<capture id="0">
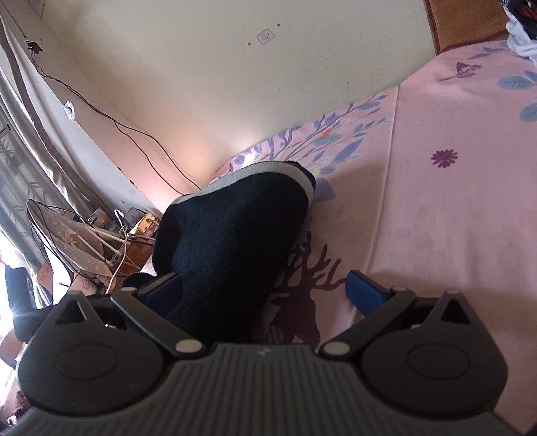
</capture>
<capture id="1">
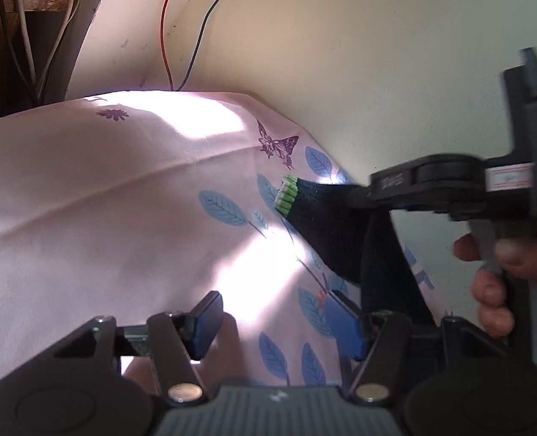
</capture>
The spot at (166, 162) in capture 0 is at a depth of 74 centimeters.
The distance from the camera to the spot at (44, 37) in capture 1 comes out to 26 centimeters.
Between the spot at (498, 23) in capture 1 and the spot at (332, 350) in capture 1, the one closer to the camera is the spot at (332, 350) in capture 1.
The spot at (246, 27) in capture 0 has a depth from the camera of 34 centimeters.
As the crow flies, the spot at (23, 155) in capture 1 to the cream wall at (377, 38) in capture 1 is 36 centimeters.
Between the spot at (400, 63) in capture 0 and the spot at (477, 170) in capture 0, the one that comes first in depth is the spot at (477, 170) in capture 0.
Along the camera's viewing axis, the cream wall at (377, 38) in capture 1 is 31 centimeters out.
